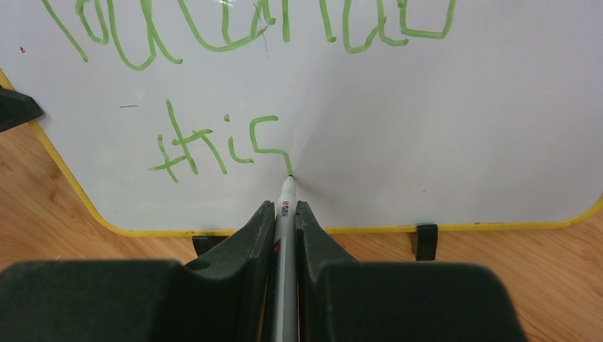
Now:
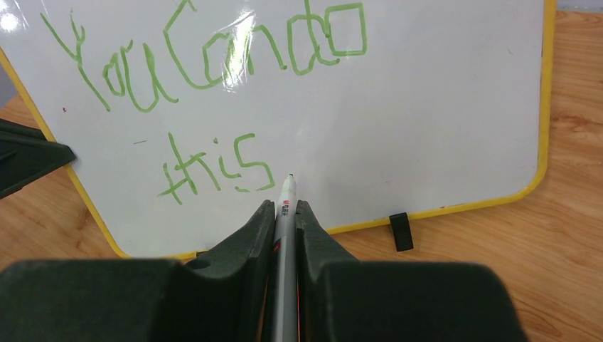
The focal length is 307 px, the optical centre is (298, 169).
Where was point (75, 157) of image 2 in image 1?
[41, 113]
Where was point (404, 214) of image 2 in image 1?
[435, 226]
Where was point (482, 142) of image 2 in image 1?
[548, 165]
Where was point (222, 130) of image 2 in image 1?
[237, 106]
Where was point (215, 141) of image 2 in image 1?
[226, 118]
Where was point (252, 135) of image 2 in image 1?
[275, 118]
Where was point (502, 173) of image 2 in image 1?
[557, 199]
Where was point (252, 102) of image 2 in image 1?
[281, 79]
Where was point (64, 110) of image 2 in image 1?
[22, 50]
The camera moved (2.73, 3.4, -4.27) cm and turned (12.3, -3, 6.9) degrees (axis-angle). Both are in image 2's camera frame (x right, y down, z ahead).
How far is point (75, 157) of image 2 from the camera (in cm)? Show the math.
In image 1: (41, 113)
Lens distortion: small
Corrected for the turn = (41, 113) rotated by (-12.3, 3, -6.9) degrees = (68, 209)
Parallax in y = 209 − 157 = 52 px
Pixels from centre = 209 − 169 = 40 px
Depth = (focal length × move down − pixels from centre × move ahead) ÷ parallax = (307 × 3.4 − 40 × (-4.27)) ÷ 52 = (1043.8 − (-170.8)) ÷ 52 = 1214.6 ÷ 52 = 23.4 cm
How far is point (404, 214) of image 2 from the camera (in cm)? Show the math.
In image 1: (435, 226)
Lens distortion: small
Corrected for the turn = (435, 226) rotated by (-12.3, 3, -6.9) degrees = (475, 281)
Parallax in x = 475 − 404 = 71 px
Pixels from centre = 475 − 298 = 177 px
Depth = (focal length × move right − pixels from centre × move ahead) ÷ parallax = (307 × 2.73 − 177 × (-4.27)) ÷ 71 = (838.11 − (-755.79)) ÷ 71 = 1593.9 ÷ 71 = 22.4 cm
